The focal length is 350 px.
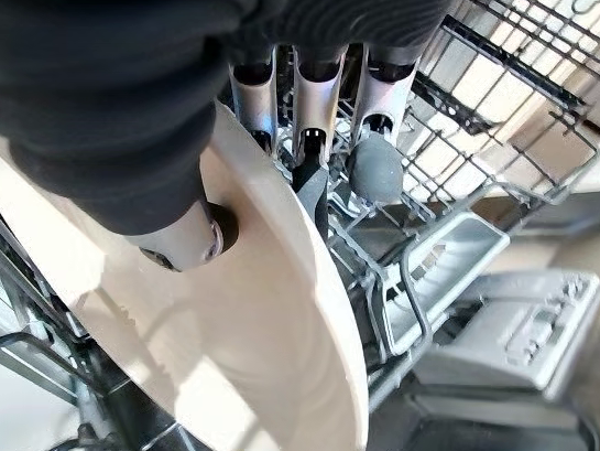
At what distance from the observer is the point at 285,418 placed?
154 mm

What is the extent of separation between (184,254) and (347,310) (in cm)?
4.4

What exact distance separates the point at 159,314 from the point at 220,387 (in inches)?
2.08

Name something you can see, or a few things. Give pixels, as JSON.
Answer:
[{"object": "cream plate", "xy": [248, 374]}]

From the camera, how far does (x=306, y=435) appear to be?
14.1cm

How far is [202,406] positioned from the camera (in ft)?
0.63

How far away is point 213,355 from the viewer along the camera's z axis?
0.18m

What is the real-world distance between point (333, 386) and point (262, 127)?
9.5 cm

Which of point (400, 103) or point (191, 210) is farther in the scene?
point (400, 103)

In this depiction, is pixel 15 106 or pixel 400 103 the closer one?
pixel 15 106

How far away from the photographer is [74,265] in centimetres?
17.7

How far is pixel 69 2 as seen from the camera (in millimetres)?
36

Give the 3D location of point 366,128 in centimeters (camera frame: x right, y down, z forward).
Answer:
(2.3, -3.4, 12.7)

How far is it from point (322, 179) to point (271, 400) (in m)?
0.11

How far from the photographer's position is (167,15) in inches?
1.64

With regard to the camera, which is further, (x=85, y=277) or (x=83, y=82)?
(x=85, y=277)

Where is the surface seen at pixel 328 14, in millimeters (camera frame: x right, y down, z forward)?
(5, -39, 67)

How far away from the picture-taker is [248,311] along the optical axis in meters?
0.15
